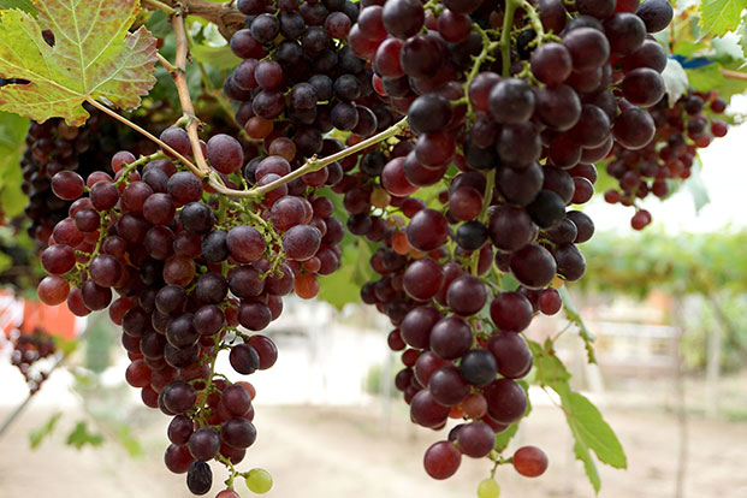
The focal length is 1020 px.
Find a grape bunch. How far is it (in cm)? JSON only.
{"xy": [190, 283], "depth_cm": 51.0}
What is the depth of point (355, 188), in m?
0.622
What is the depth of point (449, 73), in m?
0.432
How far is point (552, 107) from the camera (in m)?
0.405
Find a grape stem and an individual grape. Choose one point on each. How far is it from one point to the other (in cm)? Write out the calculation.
Grape stem: pixel (184, 88), depth ≈ 54.0 cm
Individual grape: pixel (511, 101), depth ≈ 39.4 cm
Difference in the image plane ≈ 15.6 cm
Depth difference = 54.0 - 39.4 = 14.6 cm
Total distance = sqrt(difference in the image plane^2 + depth difference^2) = sqrt(15.6^2 + 14.6^2) = 21.4 cm
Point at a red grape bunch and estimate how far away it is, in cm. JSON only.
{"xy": [665, 150], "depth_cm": 82.7}
